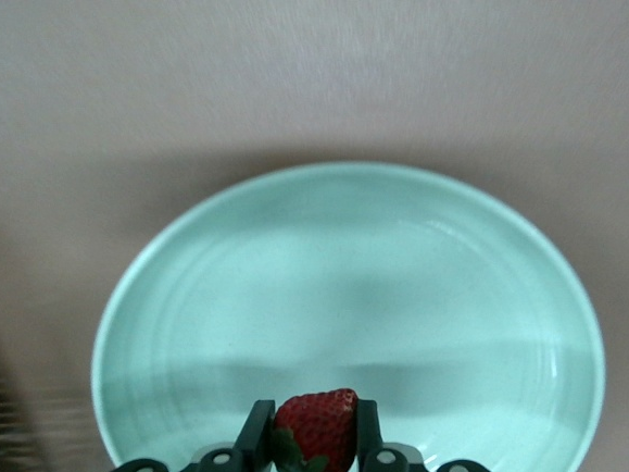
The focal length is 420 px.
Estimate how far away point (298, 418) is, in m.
0.144
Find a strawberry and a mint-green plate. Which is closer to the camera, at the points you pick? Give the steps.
Strawberry: pixel (313, 434), depth: about 14.0 cm
Mint-green plate: pixel (388, 282), depth: about 16.9 cm
Comparison: 14.0 < 16.9
Closer to the camera: strawberry
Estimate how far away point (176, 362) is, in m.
0.177
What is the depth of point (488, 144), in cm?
15.3
